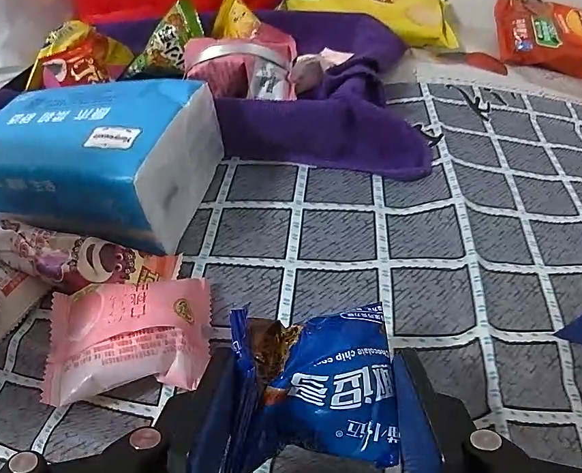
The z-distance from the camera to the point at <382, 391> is 10.5 cm.
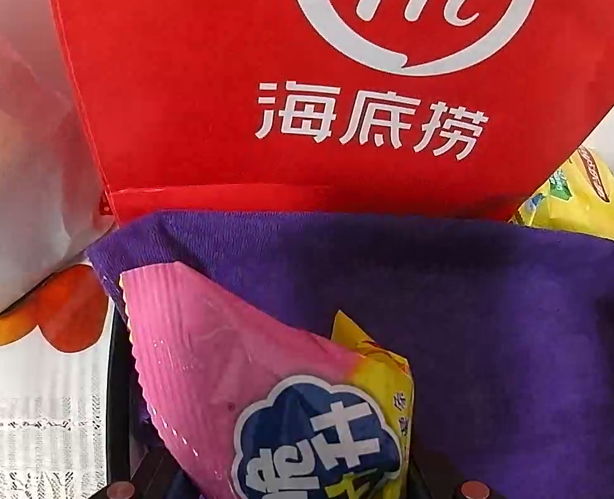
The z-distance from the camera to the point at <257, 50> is 11.6 cm.
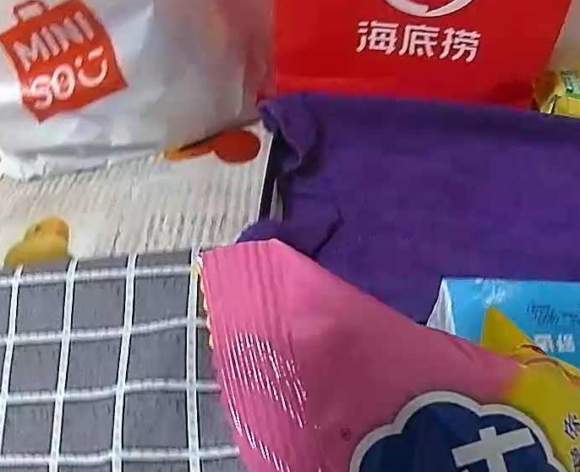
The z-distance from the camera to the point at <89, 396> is 27.2 cm.
